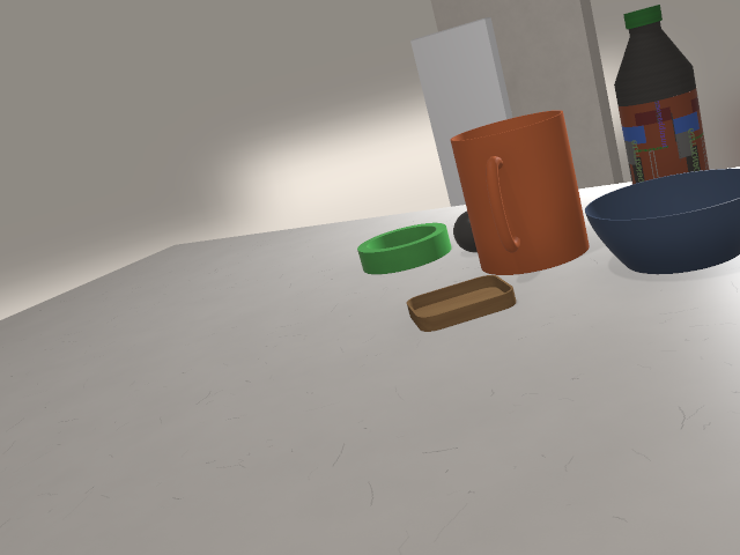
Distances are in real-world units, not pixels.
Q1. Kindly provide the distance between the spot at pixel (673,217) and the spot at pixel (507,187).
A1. 0.15 m

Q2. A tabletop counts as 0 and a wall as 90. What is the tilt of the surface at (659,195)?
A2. 70 deg

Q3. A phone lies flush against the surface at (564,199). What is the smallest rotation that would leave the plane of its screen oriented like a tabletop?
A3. 90 deg

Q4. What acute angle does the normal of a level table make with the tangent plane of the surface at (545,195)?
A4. 0 deg

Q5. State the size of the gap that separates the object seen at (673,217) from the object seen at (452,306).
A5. 0.08 m

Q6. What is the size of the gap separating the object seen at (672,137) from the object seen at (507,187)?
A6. 0.05 m

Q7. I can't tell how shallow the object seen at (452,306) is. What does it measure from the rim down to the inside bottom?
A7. 0.01 m

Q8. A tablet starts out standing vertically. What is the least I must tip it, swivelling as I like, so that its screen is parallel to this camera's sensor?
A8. 14 deg

